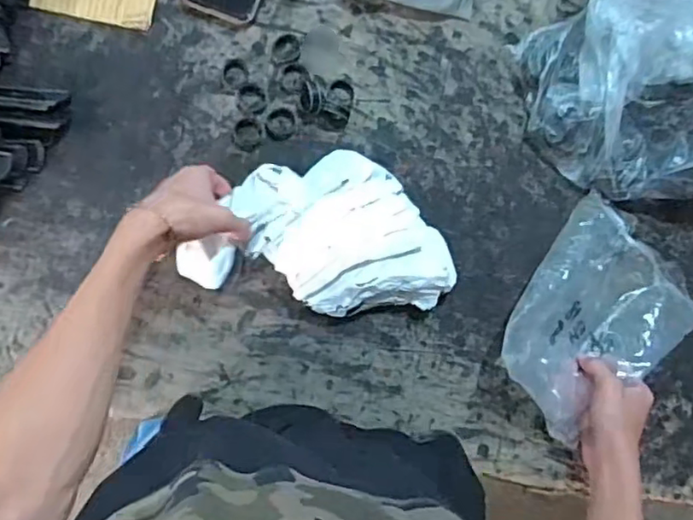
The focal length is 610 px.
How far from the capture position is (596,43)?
0.612 meters

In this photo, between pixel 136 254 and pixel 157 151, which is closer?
pixel 136 254

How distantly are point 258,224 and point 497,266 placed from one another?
0.260m

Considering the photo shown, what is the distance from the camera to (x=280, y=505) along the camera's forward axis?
31.5 centimetres

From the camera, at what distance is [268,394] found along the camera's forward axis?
0.638m

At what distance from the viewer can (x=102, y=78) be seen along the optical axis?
65.9 centimetres

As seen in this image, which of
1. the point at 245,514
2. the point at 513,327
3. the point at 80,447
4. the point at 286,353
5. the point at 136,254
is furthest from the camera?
the point at 286,353

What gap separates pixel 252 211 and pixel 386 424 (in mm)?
260

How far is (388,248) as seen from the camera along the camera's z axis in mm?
610

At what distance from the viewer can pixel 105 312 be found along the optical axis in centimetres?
44.4

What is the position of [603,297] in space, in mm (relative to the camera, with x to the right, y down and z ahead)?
(279, 40, 645)

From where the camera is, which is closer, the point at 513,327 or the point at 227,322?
the point at 513,327

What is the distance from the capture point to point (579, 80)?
629 millimetres

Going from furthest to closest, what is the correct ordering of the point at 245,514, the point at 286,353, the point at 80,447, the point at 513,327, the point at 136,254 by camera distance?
the point at 286,353 > the point at 513,327 > the point at 136,254 > the point at 80,447 > the point at 245,514

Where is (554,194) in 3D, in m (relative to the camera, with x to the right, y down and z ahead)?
(0.232, -0.073, 0.663)

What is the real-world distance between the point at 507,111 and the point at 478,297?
21.0 cm

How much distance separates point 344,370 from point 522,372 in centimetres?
18.3

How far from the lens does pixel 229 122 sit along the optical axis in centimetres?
65.9

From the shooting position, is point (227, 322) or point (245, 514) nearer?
point (245, 514)

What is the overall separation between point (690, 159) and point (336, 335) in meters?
0.404

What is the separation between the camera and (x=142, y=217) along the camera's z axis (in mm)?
493

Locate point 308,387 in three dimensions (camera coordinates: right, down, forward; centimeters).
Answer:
(-3.8, 13.2, 64.2)

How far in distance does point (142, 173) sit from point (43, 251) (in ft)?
0.422
